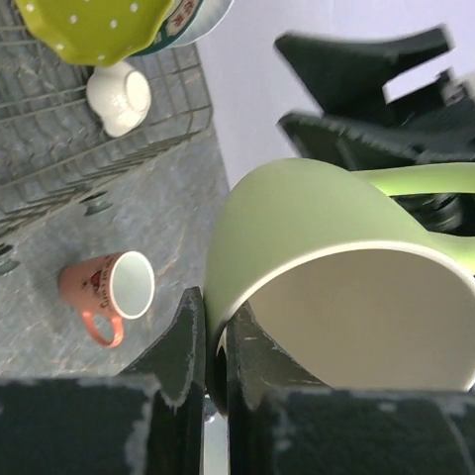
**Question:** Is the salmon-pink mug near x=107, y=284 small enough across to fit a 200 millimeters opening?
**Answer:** Yes

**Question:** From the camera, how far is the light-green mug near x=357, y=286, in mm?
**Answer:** 164

